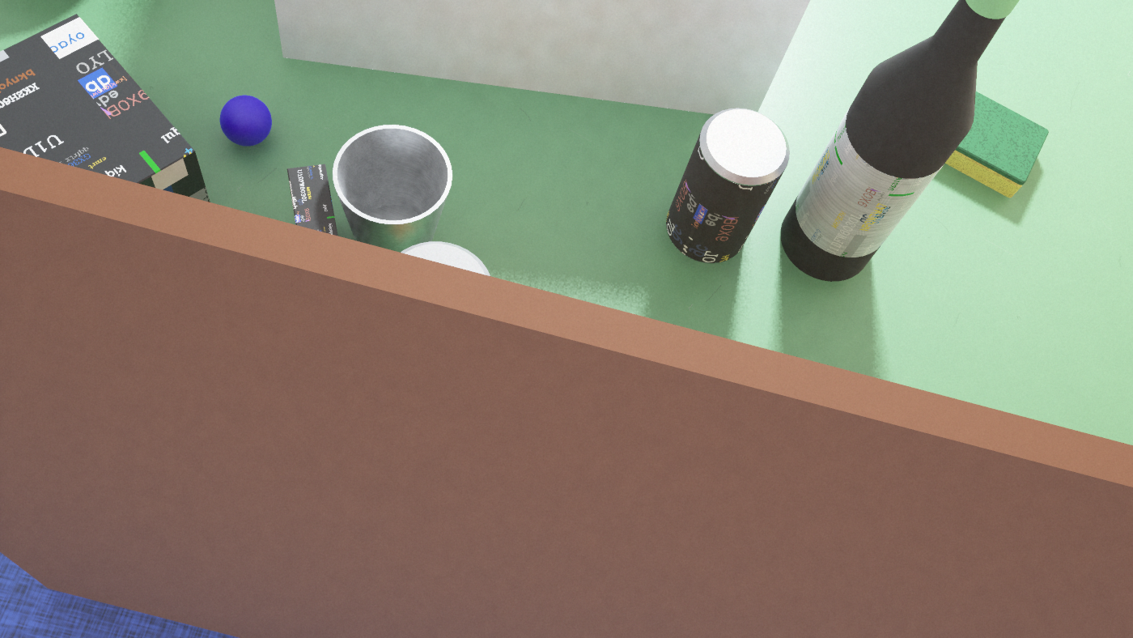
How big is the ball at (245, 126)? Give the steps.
Physical size ~ 3.8 cm
Edge pixels: (245, 95), (245, 146)
Apparent size = 146 - 95 = 51 px
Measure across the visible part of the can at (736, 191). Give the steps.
Physical size ~ 6.4 cm
Edge pixels: (687, 165), (764, 207)
Apparent size = sqrt((764 - 687)**2 + (207 - 165)**2) = 88 px
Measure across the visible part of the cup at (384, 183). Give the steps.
Physical size ~ 8.5 cm
Edge pixels: (333, 170), (445, 200)
Apparent size = sqrt((445 - 333)**2 + (200 - 170)**2) = 116 px
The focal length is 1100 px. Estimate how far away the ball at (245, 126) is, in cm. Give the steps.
Depth = focal length * physical size / apparent size = 1100 * 3.8 / 51 = 82.0 cm
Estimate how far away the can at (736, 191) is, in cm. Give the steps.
Depth = focal length * physical size / apparent size = 1100 * 6.4 / 88 = 80.0 cm
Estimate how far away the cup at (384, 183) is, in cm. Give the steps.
Depth = focal length * physical size / apparent size = 1100 * 8.5 / 116 = 80.6 cm
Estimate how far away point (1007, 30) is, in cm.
103.4
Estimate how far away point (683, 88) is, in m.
0.92
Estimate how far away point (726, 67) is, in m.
0.89
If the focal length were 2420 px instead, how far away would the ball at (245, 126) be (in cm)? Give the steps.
Depth = focal length * physical size / apparent size = 2420 * 3.8 / 51 = 180.3 cm
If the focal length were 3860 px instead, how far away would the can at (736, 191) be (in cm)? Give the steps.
Depth = focal length * physical size / apparent size = 3860 * 6.4 / 88 = 280.7 cm
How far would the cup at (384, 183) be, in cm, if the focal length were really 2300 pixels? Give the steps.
Depth = focal length * physical size / apparent size = 2300 * 8.5 / 116 = 168.5 cm
